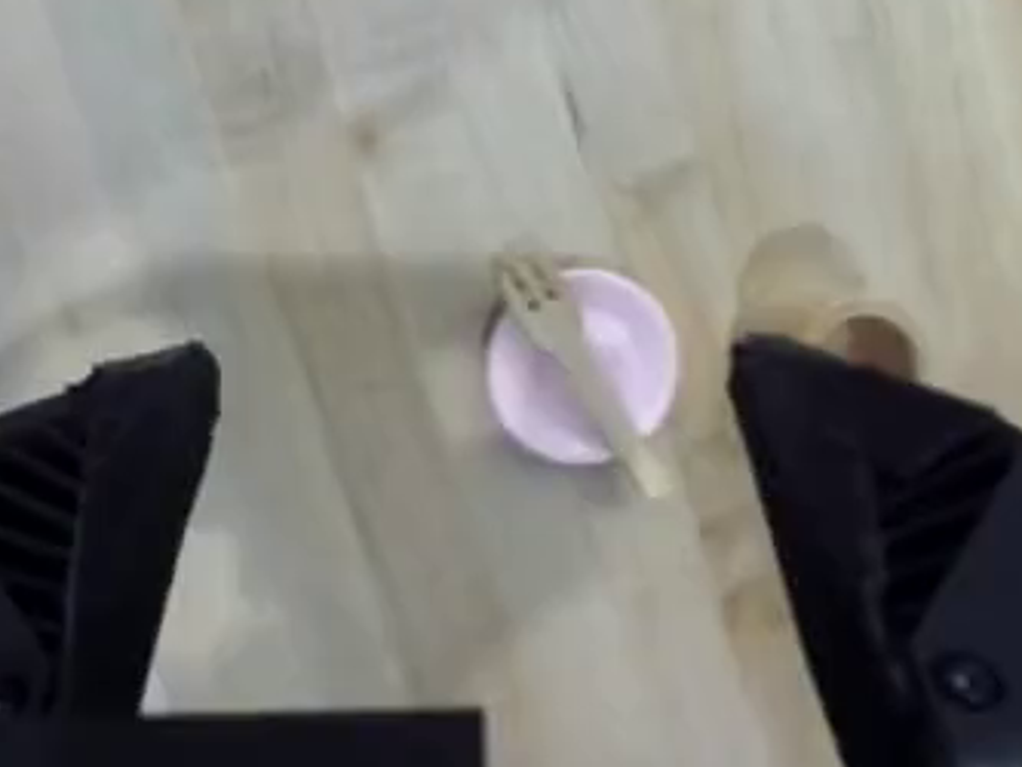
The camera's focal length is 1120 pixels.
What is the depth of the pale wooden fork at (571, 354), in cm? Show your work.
True span ≈ 11.7 cm
Endpoints: (509, 250), (658, 497)
Apparent span = √((658 - 509)² + (497 - 250)²) = 288 px
Distance from the camera = focal length × true span / apparent span = 1120 × 11.7 / 288 = 45.5 cm
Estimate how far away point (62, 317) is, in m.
0.421
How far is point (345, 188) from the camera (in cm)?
43.9
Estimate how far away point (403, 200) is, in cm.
44.4
